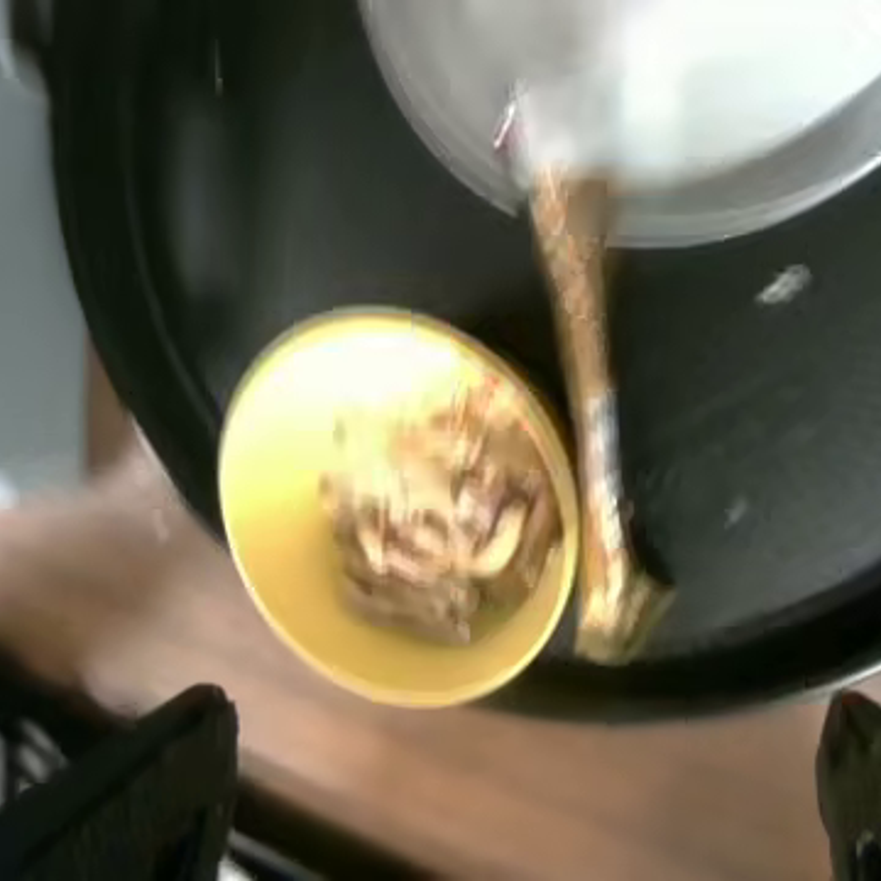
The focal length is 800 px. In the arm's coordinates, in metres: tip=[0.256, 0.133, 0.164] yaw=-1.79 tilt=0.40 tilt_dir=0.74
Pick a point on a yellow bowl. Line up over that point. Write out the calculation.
Yellow bowl: at (287, 564)
Going straight down, the gripper lands at: (697, 447)
Offset right in the picture ≈ -0.128 m
Offset up in the picture ≈ -0.042 m
Picture right, in the arm's axes = (cos(yaw), sin(yaw)) = (cos(-1.79), sin(-1.79)) = (-0.217, -0.976)
Picture up, in the arm's axes = (-sin(yaw), cos(yaw)) = (0.976, -0.217)
Move = offset right × picture right + offset up × picture up = -0.128 × (-0.217, -0.976) + (-0.042) × (0.976, -0.217) = (-0.013, 0.134) m
Target = tip + move = (0.256, 0.133) + (-0.013, 0.134) = (0.243, 0.267) m
Length of the move = √((-0.013)² + 0.134²) = 0.135 m
Lined up to begin with (within 0.02 m)? 0.135 ≥ 0.02, so no
